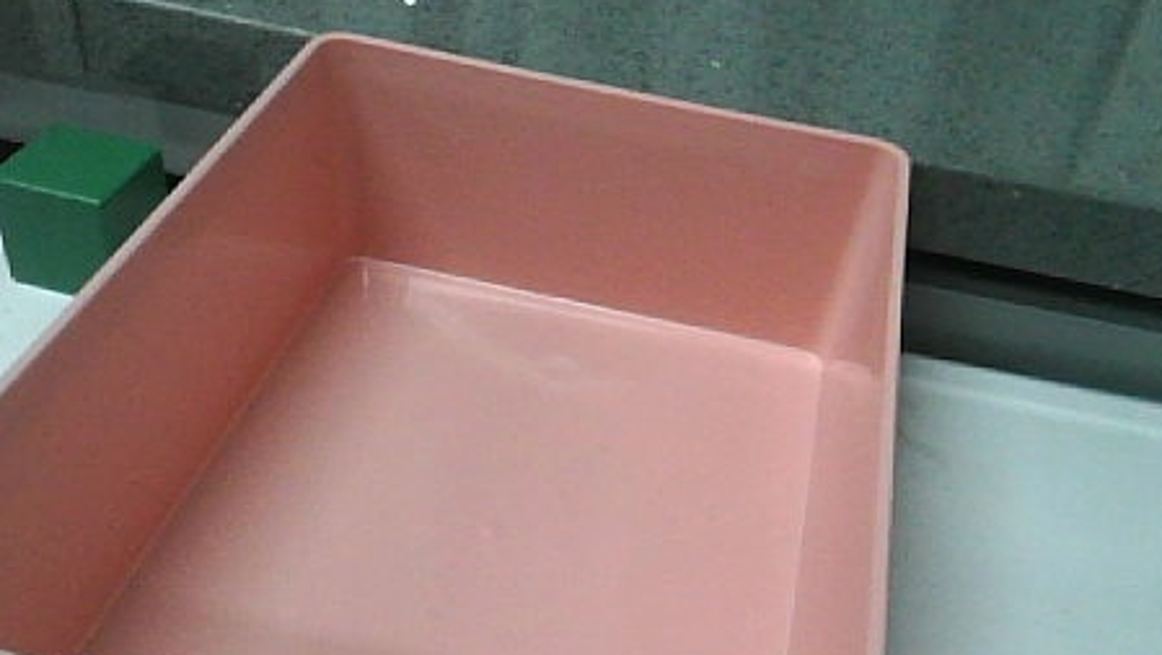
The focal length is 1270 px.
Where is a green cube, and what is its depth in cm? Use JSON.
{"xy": [78, 187], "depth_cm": 50.4}
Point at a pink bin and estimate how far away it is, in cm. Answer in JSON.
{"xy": [461, 420], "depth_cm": 49.7}
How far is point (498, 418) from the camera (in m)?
0.50
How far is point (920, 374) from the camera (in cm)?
56.2
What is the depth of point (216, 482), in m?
0.46
